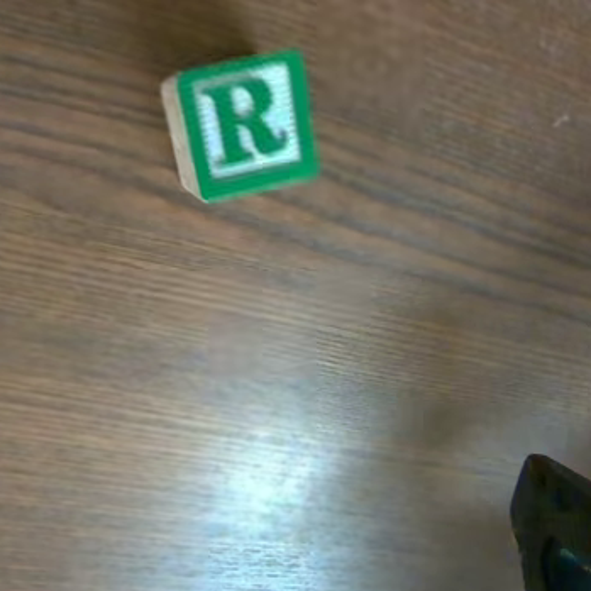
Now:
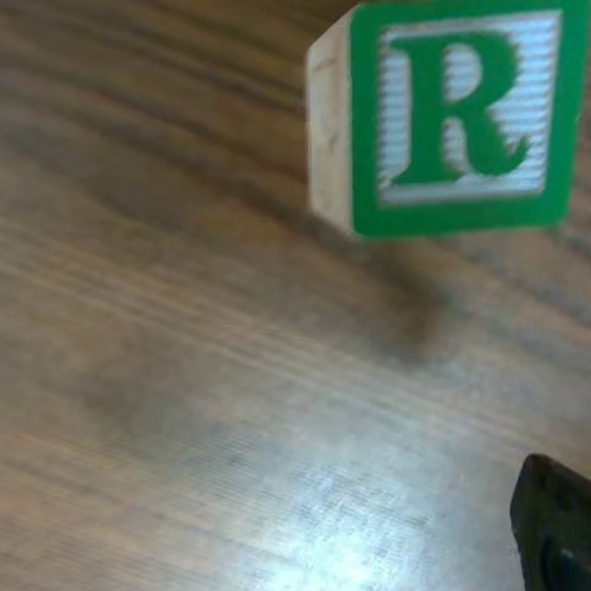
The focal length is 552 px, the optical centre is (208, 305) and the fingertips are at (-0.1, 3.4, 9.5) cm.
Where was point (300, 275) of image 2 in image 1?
[184, 231]
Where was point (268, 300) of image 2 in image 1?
[166, 252]
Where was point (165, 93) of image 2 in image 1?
[74, 127]
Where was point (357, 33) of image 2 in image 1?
[181, 88]
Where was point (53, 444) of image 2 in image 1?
[37, 378]
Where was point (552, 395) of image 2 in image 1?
[358, 283]
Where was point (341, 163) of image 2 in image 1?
[188, 157]
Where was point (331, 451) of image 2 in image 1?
[228, 348]
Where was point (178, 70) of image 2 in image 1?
[80, 110]
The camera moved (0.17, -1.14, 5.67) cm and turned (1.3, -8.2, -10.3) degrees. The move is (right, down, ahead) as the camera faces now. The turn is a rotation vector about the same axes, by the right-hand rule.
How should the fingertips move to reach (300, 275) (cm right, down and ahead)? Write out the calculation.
In image 1: (184, 231)
Lens distortion: small
Corrected for the turn = (184, 231) rotated by (-1.3, 8.2, 10.3) degrees = (275, 247)
Shift in y = 247 − 275 = -28 px
Pixels from centre = 247 − 305 = -58 px
Depth = (focal length × move down − pixels from centre × move ahead) / shift = (552 × (-1.14) − (-58) × 5.67) / (-28) = (-629.28 − (-328.86)) / (-28) = -300.42 / (-28) = 10.7 cm
Right of the camera = (x − centre x) × depth / focal length = (300 − 208) × 10.7 / 552 = 1.8 cm
Down from the camera = (y − centre y) × depth / focal length = (275 − 305) × 10.7 / 552 = -0.6 cm
From the fingertips = (right, down, depth) − fingertips = (1.8, -0.6, 10.7) − (-0.1, 3.4, 9.5) = (1.9, -4.0, 1.2) cm
Would closing now pinch that exact spot? no
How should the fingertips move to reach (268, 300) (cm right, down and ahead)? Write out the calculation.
In image 1: (166, 252)
Lens distortion: small
Corrected for the turn = (166, 252) rotated by (-1.3, 8.2, 10.3) degrees = (254, 265)
Shift in y = 265 − 300 = -35 px
Pixels from centre = 265 − 305 = -40 px
Depth = (focal length × move down − pixels from centre × move ahead) / shift = (552 × (-1.14) − (-40) × 5.67) / (-35) = (-629.28 − (-226.8)) / (-35) = -402.48 / (-35) = 11.5 cm
Right of the camera = (x − centre x) × depth / focal length = (268 − 208) × 11.5 / 552 = 1.2 cm
Down from the camera = (y − centre y) × depth / focal length = (300 − 305) × 11.5 / 552 = -0.1 cm
From the fingertips = (right, down, depth) − fingertips = (1.2, -0.1, 11.5) − (-0.1, 3.4, 9.5) = (1.3, -3.5, 2.0) cm
Would closing now pinch that exact spot? no
